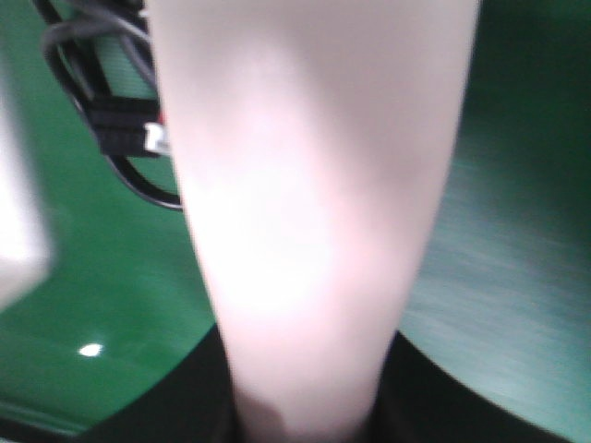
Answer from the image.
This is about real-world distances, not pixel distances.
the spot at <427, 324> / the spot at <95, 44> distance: 0.17m
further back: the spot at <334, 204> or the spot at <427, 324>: the spot at <427, 324>
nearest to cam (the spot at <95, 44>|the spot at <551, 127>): the spot at <551, 127>
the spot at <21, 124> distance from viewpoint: 0.20m
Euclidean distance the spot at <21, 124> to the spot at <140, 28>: 0.09m
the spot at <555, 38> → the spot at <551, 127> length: 0.03m
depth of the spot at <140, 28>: 0.14m
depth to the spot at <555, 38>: 0.13m
